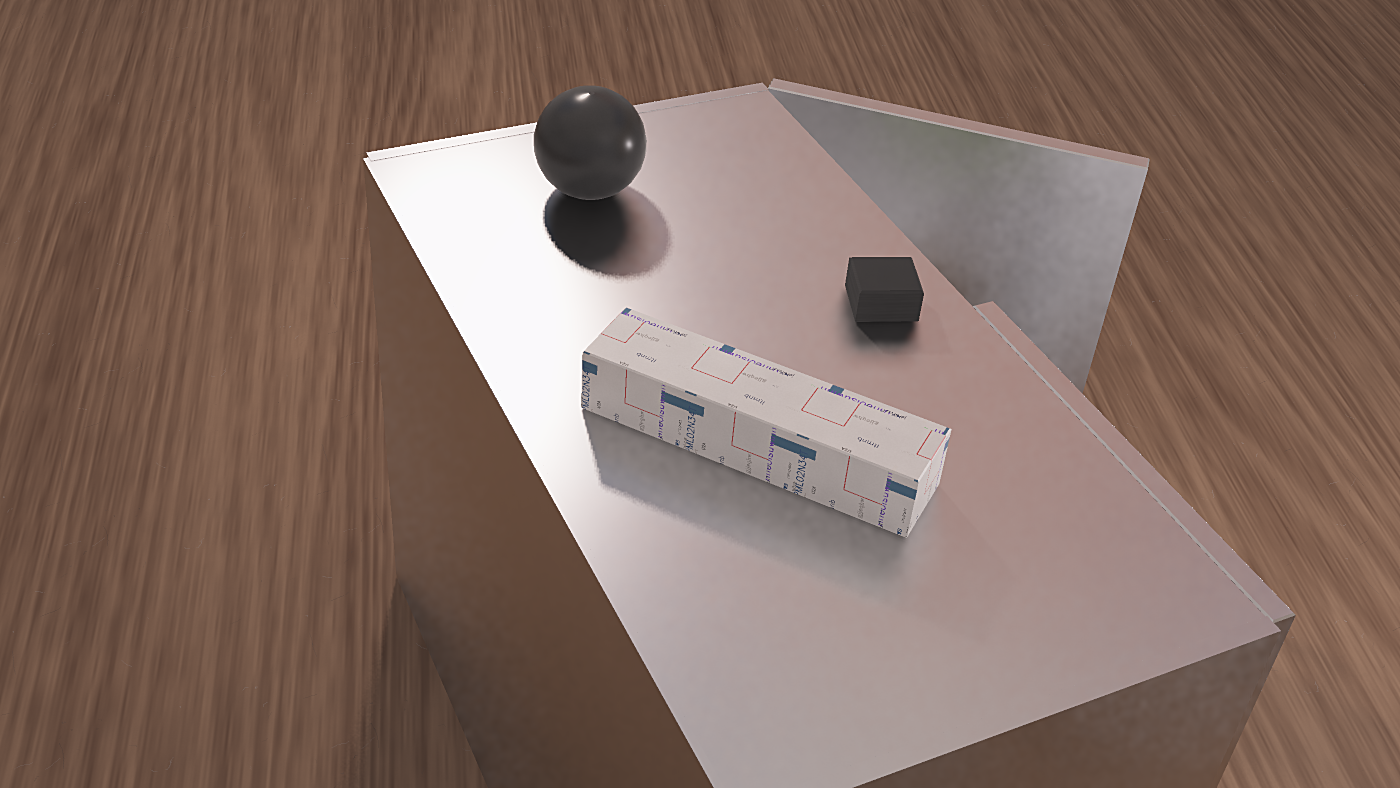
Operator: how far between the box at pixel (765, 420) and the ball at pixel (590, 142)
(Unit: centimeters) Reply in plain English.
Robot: The direct distance between the box at pixel (765, 420) and the ball at pixel (590, 142) works out to 23.8 cm.
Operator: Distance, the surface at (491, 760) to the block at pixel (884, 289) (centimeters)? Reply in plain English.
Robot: Taking depth into account, the surface at (491, 760) and the block at pixel (884, 289) are 41.6 cm apart.
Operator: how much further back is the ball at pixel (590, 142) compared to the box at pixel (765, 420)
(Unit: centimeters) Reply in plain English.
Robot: Along the depth axis, the ball at pixel (590, 142) lies beyond the box at pixel (765, 420) by 15.3 cm.
